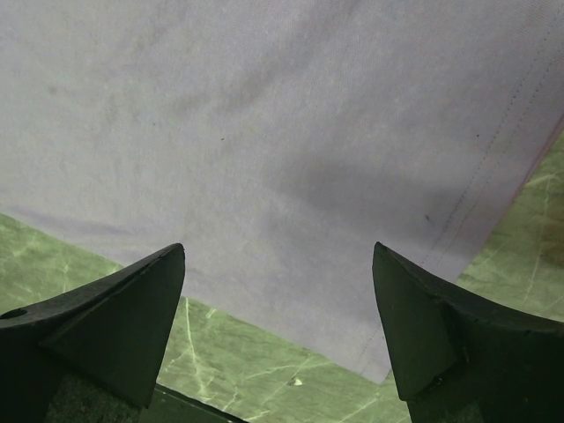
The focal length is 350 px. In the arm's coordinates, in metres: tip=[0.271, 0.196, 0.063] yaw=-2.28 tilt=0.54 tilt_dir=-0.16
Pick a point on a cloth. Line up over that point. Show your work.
Cloth: pixel (280, 136)
Spot straight below the gripper: (308, 207)
Offset right in the image: about -0.015 m
Offset up in the image: about 0.039 m
Image right, in the arm's axes = (cos(yaw), sin(yaw)) = (cos(-2.28), sin(-2.28)) = (-0.651, -0.759)
Image up, in the arm's axes = (-sin(yaw), cos(yaw)) = (0.759, -0.651)
Move = offset right * image right + offset up * image up = -0.015 * (-0.651, -0.759) + 0.039 * (0.759, -0.651) = (0.039, -0.014) m
Target = tip + move = (0.271, 0.196) + (0.039, -0.014) = (0.310, 0.182) m
Length of the move = sqrt(0.039^2 + (-0.014)^2) = 0.041 m
Lined up before moving (within 0.02 m)? 0.041 >= 0.02, so no
